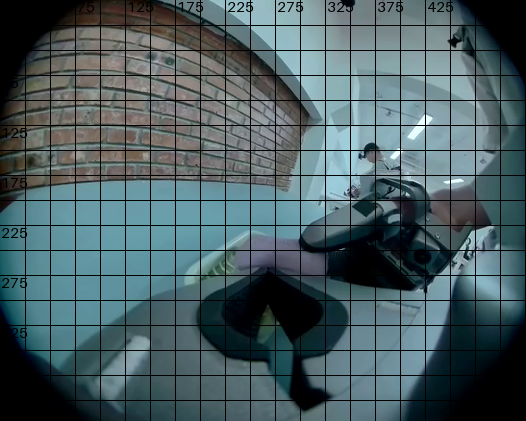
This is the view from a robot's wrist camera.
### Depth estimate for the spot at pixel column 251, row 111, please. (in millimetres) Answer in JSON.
{"estimate_mm": 546}

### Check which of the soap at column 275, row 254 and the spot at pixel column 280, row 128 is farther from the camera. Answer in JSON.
{"estimate": "spot at pixel column 280, row 128"}

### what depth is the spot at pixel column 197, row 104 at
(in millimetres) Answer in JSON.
{"estimate_mm": 357}

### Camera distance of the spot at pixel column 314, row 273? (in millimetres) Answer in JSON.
{"estimate_mm": 101}

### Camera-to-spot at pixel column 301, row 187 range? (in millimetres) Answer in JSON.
{"estimate_mm": 1082}

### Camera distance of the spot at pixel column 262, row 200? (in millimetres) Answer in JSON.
{"estimate_mm": 487}

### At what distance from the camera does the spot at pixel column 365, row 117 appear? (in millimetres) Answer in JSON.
{"estimate_mm": 2405}

